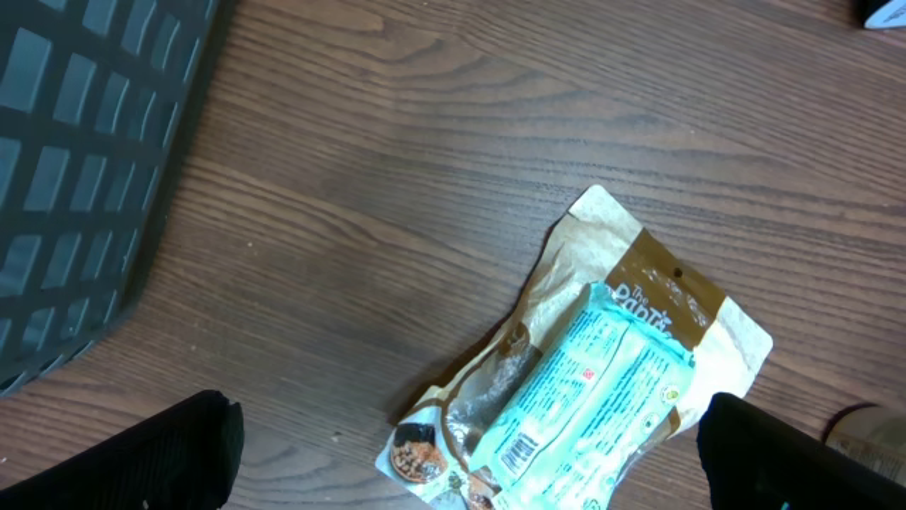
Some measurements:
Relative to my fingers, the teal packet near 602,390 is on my right.
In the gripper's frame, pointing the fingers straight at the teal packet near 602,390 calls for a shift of 82 mm to the right and 105 mm down.
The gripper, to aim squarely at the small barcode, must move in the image down.
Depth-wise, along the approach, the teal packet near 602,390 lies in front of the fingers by 123 mm.
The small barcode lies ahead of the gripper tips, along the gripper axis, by 110 mm.
